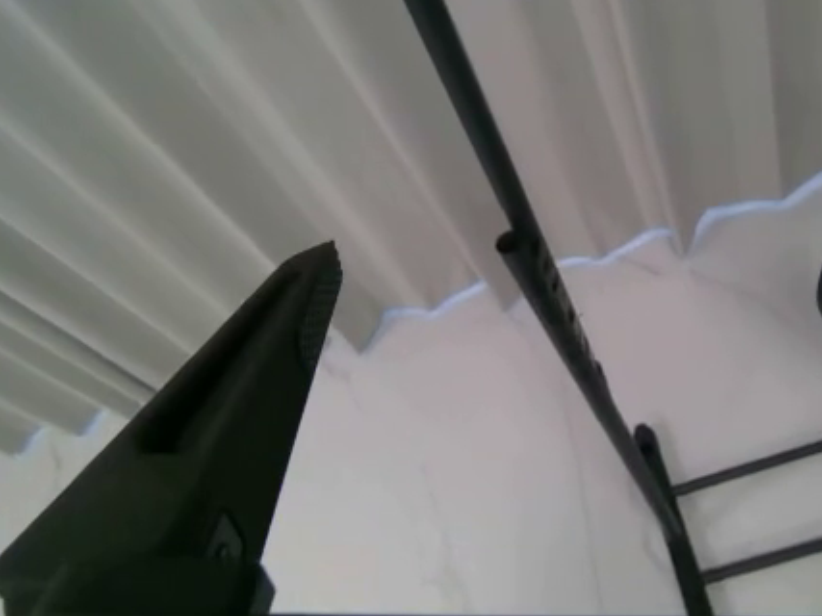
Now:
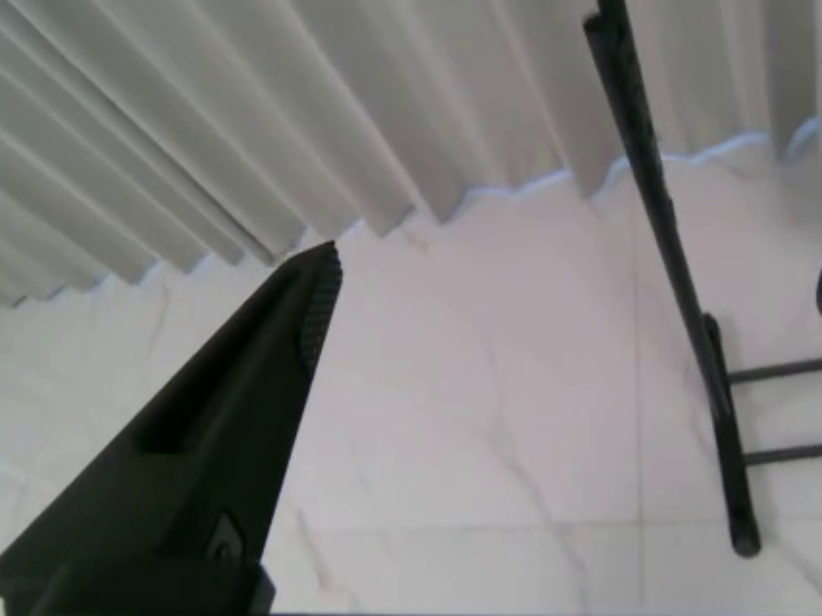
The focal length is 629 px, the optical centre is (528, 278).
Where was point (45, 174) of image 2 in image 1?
out of view
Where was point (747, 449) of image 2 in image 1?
[704, 566]
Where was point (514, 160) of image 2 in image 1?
[428, 279]
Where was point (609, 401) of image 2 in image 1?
[558, 530]
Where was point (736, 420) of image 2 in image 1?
[688, 537]
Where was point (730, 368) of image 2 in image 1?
[674, 480]
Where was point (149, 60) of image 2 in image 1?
[16, 229]
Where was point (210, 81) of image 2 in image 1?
[90, 242]
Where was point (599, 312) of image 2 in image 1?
[535, 432]
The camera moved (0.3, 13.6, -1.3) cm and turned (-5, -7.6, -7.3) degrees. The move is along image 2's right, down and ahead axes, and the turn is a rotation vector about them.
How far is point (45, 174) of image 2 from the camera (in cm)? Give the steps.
Match in image 1: out of view, so can't triangulate
Depth ≈ 153.8 cm
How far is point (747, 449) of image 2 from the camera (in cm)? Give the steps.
Match in image 1: (704, 566)
Lens distortion: small
Corrected for the turn = (704, 566) rotated by (5, 7.6, 7.3) degrees = (754, 538)
Disparity in y = 538 - 449 = 89 px
Pixels from centre = 538 - 278 = 260 px
Depth = (focal length · move down - pixels from centre · move ahead) / disparity = (629 · 13.6 - 260 · (-1.3)) / 89 = (8554.4 - (-338)) / 89 = 8892.4 / 89 = 99.9 cm
